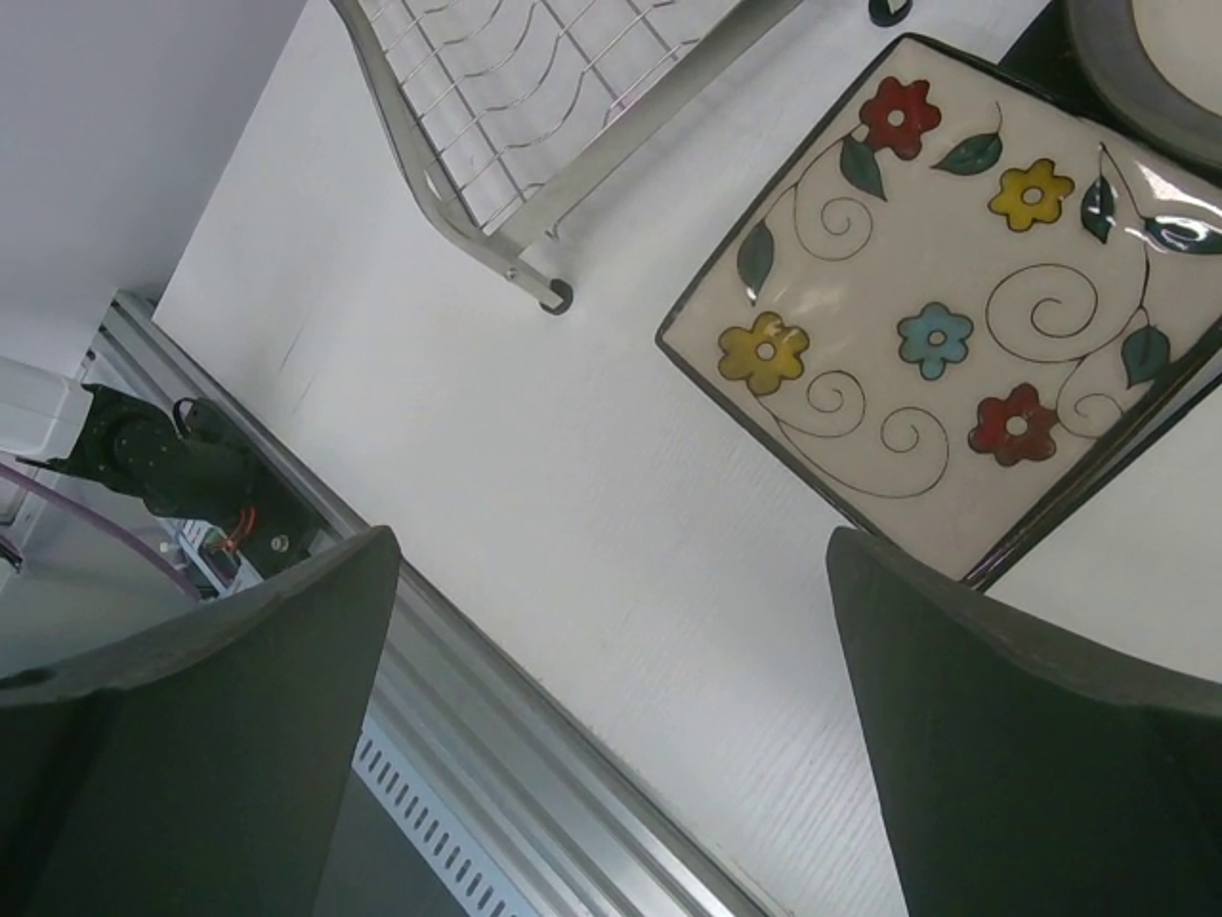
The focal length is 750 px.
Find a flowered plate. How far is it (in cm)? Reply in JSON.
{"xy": [961, 304], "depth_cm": 36.4}
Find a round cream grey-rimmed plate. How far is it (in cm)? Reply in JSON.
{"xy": [1138, 46], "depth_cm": 33.2}
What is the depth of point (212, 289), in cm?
69.9
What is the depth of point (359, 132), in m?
0.629
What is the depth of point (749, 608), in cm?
41.1
